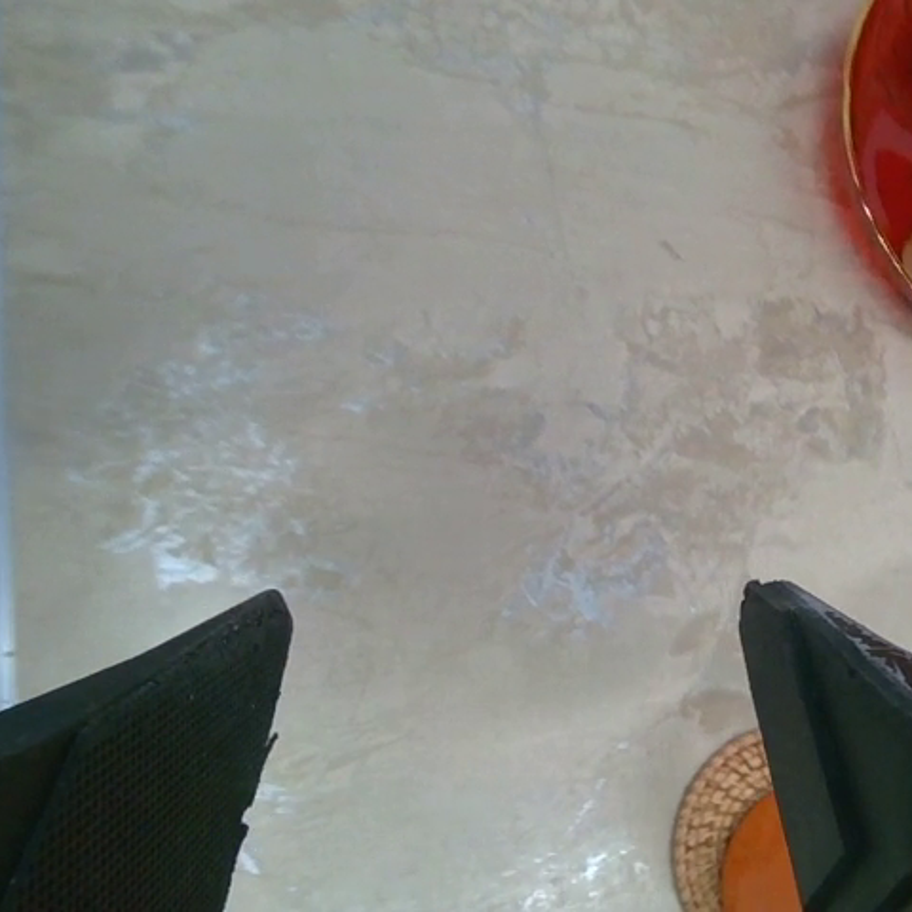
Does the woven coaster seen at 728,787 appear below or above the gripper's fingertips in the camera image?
below
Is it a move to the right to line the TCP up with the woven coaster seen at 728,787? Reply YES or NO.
YES
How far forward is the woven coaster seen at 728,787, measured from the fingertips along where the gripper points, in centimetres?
5.8 cm
